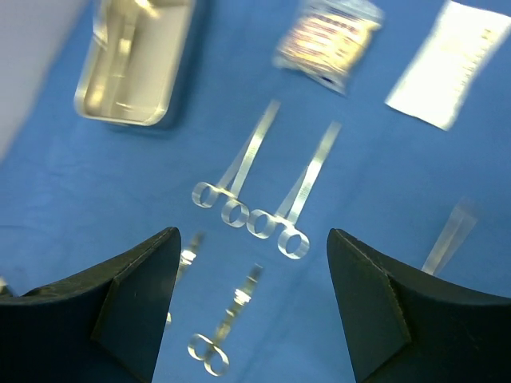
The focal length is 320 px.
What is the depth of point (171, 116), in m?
0.416
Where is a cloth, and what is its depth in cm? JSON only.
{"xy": [89, 187], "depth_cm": 47.5}
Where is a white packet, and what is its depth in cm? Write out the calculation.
Position in the image: (465, 36)
Edge pixels: (422, 45), (474, 77)
Apparent size = sqrt((474 - 422)**2 + (77 - 45)**2) = 61 px
Physical size ~ 6.1 cm
Depth = focal length * physical size / apparent size = 320 * 6.1 / 61 = 32.0 cm
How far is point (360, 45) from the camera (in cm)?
34.2
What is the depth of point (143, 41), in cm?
48.6
